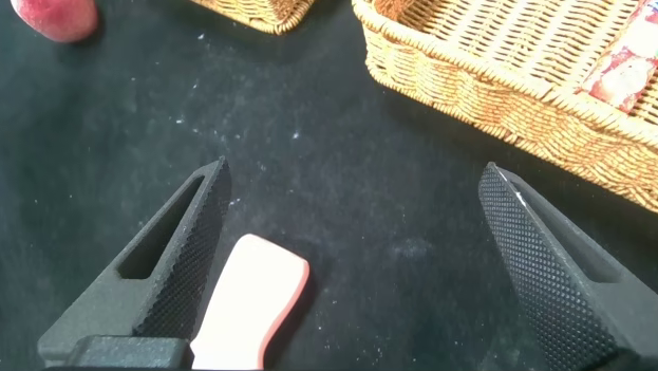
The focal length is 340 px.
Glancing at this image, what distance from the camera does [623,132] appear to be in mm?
159

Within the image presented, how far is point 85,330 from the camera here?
2.68 inches

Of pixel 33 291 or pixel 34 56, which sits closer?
pixel 33 291

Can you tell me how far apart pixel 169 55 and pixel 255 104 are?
12.0cm

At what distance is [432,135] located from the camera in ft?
0.818

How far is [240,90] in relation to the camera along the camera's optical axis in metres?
0.306

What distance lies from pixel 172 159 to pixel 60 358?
0.256 meters

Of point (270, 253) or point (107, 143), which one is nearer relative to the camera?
point (270, 253)

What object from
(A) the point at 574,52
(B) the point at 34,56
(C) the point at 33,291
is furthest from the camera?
(B) the point at 34,56

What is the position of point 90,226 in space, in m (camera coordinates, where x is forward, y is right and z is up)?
(0.294, -0.207, -0.036)

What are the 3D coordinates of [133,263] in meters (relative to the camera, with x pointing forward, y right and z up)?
(0.083, -0.048, -0.019)

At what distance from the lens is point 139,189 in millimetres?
297

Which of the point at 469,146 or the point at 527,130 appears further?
the point at 469,146

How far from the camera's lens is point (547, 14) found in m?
0.248

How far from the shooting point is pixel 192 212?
0.100m

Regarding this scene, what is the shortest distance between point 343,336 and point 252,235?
92 millimetres

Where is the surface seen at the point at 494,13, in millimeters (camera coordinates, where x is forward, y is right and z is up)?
(259, 126, 130)

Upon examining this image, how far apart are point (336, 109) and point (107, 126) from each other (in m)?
0.227

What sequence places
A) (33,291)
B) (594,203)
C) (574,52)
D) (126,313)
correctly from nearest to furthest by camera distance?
(126,313)
(594,203)
(574,52)
(33,291)

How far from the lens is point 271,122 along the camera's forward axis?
0.942ft

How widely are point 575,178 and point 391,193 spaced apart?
0.383 feet

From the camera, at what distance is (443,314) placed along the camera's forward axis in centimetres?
21.1

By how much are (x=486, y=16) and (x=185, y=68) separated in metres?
0.268
